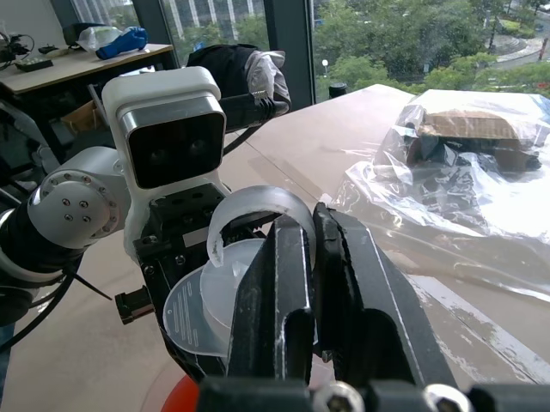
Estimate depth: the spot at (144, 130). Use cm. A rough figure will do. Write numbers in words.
Thirteen centimetres.

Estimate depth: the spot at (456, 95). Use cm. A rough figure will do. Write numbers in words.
Forty-three centimetres.

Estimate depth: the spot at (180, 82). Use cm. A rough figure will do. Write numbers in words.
Fourteen centimetres.

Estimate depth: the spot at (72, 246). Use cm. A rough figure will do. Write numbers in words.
Twenty-five centimetres.

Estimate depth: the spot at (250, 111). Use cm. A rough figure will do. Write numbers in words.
Seventeen centimetres.

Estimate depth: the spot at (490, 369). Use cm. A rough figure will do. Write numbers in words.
Twenty-four centimetres.

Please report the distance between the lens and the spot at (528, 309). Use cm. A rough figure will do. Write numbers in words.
Twenty-six centimetres.

